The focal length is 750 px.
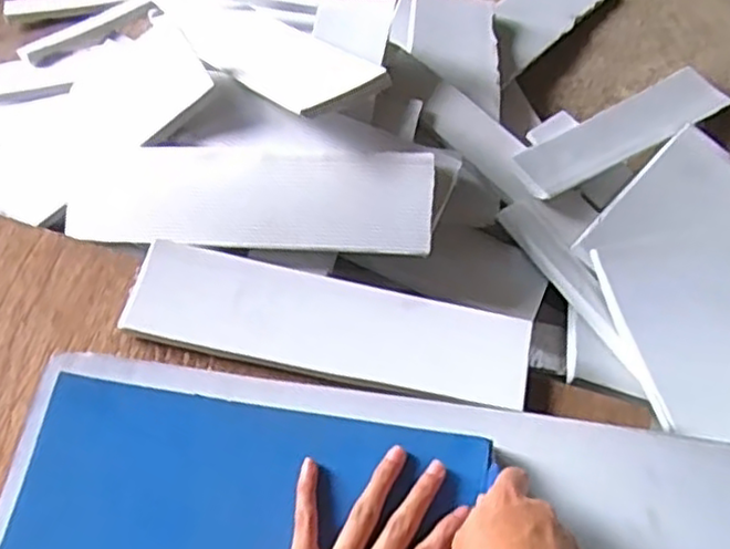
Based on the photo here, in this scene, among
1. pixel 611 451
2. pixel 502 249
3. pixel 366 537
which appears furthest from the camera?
pixel 502 249

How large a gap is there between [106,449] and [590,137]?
0.478 meters

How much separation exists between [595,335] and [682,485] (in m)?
0.129

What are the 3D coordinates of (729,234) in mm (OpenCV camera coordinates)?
(293, -33, 603)

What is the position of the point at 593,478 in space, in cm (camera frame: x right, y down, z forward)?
(14.9, 13.3, 48.9)

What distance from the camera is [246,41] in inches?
26.67

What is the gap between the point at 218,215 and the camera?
22.98 inches

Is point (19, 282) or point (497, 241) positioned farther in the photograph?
point (497, 241)

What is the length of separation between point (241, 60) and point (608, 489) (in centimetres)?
45.0

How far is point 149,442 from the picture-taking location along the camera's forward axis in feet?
1.580

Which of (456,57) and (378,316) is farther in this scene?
(456,57)

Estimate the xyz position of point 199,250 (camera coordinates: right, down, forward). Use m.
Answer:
(-0.123, -0.018, 0.558)

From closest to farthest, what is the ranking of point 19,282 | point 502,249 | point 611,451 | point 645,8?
point 611,451 < point 19,282 < point 502,249 < point 645,8

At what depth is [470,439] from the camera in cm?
48.7

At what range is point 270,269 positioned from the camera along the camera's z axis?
553 mm

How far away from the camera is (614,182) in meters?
0.661

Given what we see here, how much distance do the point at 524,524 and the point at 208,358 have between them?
0.252 meters

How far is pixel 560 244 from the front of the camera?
0.610 metres

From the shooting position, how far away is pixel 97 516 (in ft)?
1.508

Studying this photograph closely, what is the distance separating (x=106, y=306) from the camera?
1.795 feet

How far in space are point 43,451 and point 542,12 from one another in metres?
0.640

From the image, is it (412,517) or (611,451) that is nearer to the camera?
(412,517)

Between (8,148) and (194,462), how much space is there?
340 millimetres
